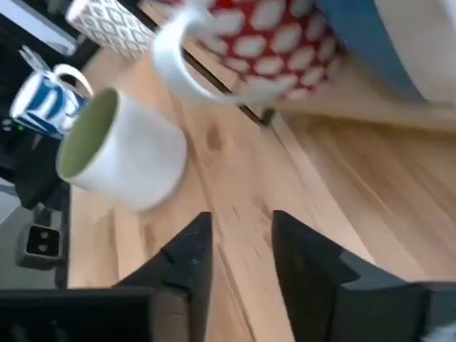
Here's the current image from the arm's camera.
If a point cloud filter discards everything nearer than a cutoff distance, which of the blue mug located at (47, 104) or the white handle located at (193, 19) could survive while the other is cut? -> The blue mug
Would a leftward swipe starting at the white handle, as seen by the camera, head toward the blue mug located at (47, 104)? -> Yes
With a depth crop keeping only points farther than some threshold, which of the red-patterned mug located at (269, 37) or the blue mug located at (47, 104) could be kept while the other is removed? -> The blue mug
If the arm picks up objects in order from the left of the image to the right, which does it grab first, the red-patterned mug located at (269, 37) or the white handle? -> The white handle
Is pulling the red-patterned mug located at (269, 37) to the right in the photo a way to move it away from the blue mug located at (47, 104)? -> Yes
